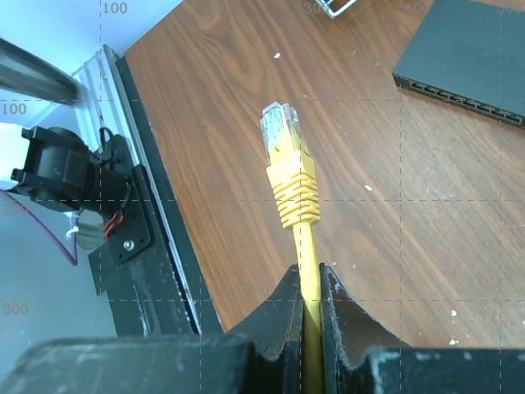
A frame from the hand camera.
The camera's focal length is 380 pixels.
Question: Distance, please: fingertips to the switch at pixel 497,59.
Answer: 32.7 cm

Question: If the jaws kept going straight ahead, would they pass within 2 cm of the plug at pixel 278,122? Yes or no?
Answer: no

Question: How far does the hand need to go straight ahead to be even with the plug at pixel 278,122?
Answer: 2.4 cm

